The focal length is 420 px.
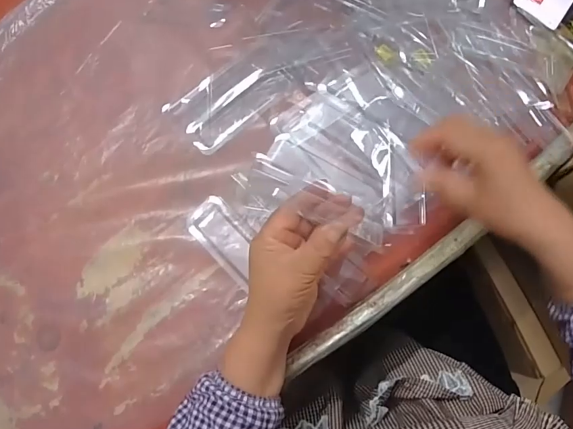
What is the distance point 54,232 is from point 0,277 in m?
0.113

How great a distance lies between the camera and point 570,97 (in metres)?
0.425

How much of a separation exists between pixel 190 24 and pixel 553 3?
0.509 metres

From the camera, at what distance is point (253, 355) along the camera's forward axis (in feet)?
1.059

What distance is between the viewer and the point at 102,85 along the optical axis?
506 millimetres

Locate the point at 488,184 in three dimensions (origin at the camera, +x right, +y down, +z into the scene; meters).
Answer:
(0.142, -0.023, 0.269)

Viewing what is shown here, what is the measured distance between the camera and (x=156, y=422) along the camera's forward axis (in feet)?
1.266

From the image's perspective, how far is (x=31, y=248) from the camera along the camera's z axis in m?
0.460

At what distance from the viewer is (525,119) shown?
396 mm

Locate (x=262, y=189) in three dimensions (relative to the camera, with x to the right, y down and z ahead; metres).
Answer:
(-0.024, -0.026, 0.426)

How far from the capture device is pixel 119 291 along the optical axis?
16.87 inches

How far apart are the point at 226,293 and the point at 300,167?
14.8 centimetres

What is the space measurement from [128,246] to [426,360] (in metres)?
0.369

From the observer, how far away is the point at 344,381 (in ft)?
1.659

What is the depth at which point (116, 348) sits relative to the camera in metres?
0.412

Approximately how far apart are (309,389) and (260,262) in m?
0.248

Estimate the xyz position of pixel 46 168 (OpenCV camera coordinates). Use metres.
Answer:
(-0.317, -0.067, 0.484)
